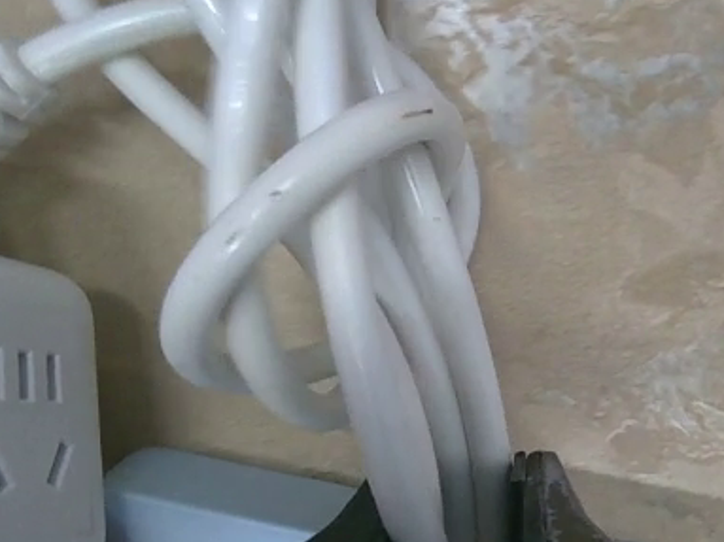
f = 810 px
Query: Depth estimate for pixel (203, 495), please. Report lengths in cm.
Result: 16.3
Query: Need depth of pixel (146, 84) from the camera. Report lengths in cm.
Result: 16.1
Query: Distance between pixel (637, 121) and pixel (152, 361) please
Report lengths in cm.
Result: 11.3
Query: Give me the depth of pixel (637, 121). Report lengths in cm.
Result: 15.9
Query: What is the direct line distance between pixel (333, 180) and pixel (195, 408)? Report lengths in cm.
Result: 9.3
Query: I'd like the distance from the camera to pixel (333, 180). Report lengths in cm.
Result: 10.6
Query: Please give distance of pixel (146, 84) from pixel (203, 495). Report lengths in cm.
Result: 7.8
